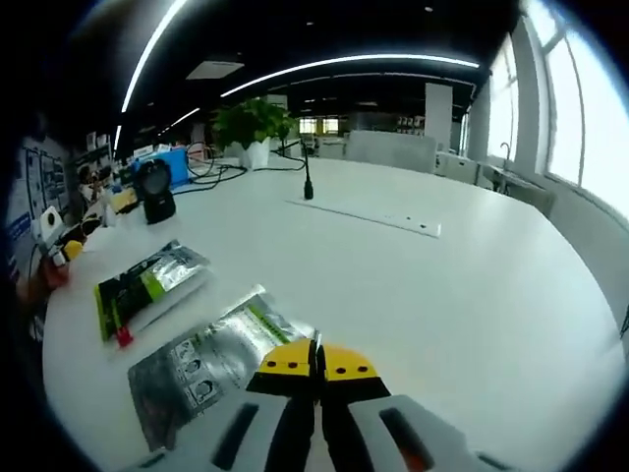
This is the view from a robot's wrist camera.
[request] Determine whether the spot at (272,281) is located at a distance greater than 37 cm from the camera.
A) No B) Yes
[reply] A)
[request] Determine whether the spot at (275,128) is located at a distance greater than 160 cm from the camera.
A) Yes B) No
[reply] B)
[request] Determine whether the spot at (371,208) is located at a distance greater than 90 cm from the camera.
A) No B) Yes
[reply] A)
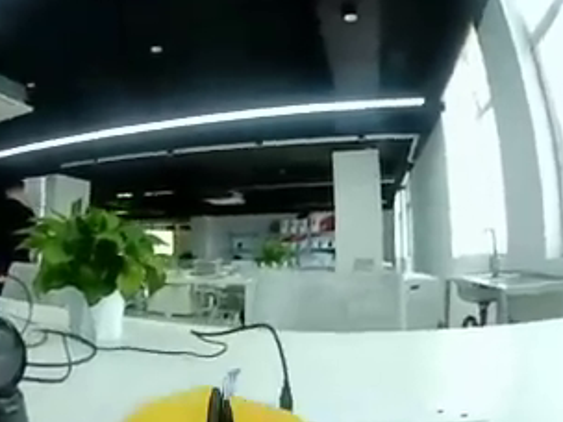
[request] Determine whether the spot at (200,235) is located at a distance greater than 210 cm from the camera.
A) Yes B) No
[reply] A)
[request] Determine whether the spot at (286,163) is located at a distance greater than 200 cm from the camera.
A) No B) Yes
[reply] B)
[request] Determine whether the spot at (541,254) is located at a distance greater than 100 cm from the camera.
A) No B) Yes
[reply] B)
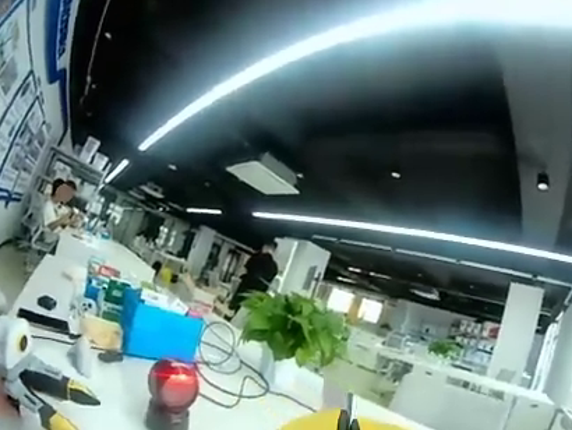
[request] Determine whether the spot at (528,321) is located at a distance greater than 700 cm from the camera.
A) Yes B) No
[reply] B)
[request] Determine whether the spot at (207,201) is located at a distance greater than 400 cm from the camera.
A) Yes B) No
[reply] A)
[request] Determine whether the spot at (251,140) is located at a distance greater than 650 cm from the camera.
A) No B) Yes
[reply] A)
